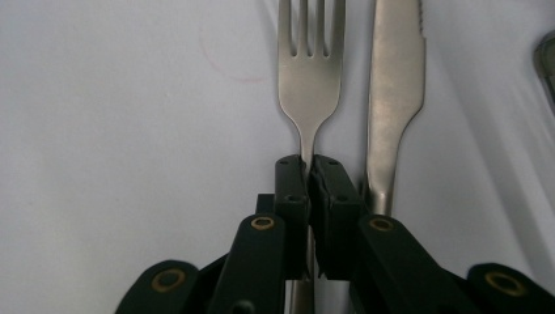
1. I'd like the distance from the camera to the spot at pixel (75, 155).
4.3 in
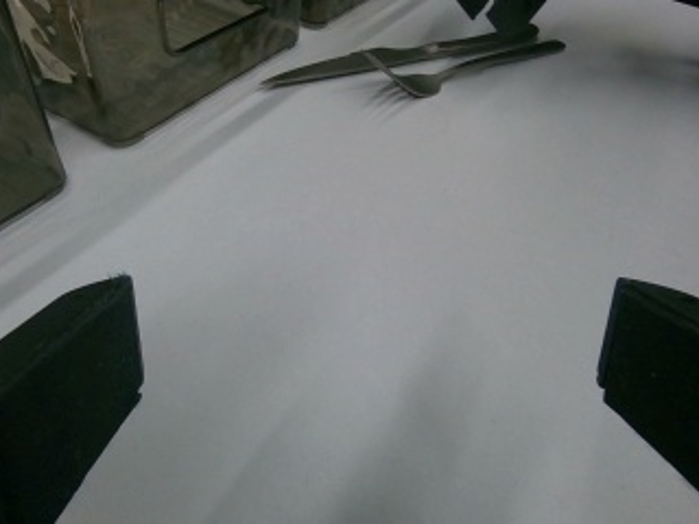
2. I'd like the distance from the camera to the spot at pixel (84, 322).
2.7 in
